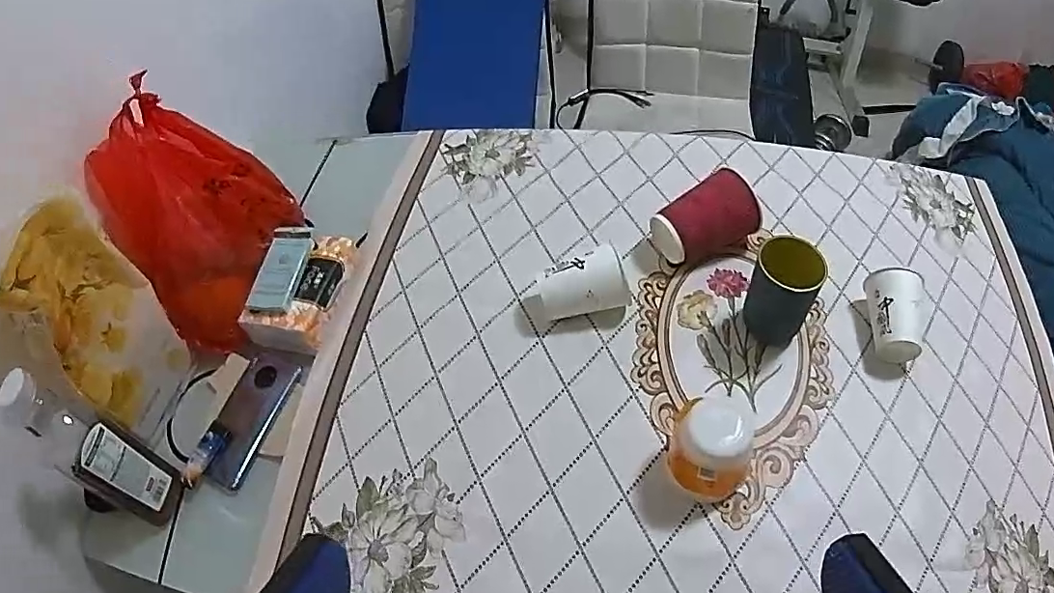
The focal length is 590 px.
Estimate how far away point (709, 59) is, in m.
1.302
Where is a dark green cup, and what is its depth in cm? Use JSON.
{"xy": [790, 266], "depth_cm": 57.8}
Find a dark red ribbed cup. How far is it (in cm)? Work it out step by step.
Location: (714, 213)
Edge pixels: (685, 192), (724, 249)
Span in the image = sqrt((724 - 685)^2 + (249 - 192)^2) = 69 px
True span: about 8.0 cm
Distance = focal length * true span / span in the image = 590 * 8.0 / 69 = 68.4 cm
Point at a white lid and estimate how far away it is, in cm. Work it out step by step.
Location: (720, 432)
Edge pixels: (683, 430), (753, 430)
Span in the image = 753 - 683 = 70 px
True span: about 5.9 cm
Distance = focal length * true span / span in the image = 590 * 5.9 / 70 = 49.7 cm
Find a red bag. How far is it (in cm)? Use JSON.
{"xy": [189, 205], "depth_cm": 55.3}
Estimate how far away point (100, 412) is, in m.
0.484
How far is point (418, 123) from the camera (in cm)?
119.7
